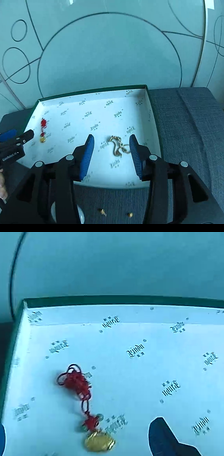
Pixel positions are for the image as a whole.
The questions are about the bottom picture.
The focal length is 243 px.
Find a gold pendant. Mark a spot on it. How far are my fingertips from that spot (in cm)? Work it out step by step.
Where the fingertips would meet: at (76, 424), depth ≈ 13.1 cm
Gold pendant: at (94, 434), depth ≈ 17.6 cm
Ahead = object depth - fingertip depth = 17.6 - 13.1 = 4.5 cm
Right of the fingertips ≈ 1.3 cm
Down from the fingertips ≈ 1.9 cm
Distance = √(ahead² + right² + down²) = √(4.5² + 1.3² + 1.9²) = 5.1 cm
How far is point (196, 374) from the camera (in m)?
0.21
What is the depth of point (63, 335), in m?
0.24
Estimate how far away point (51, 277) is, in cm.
25.4
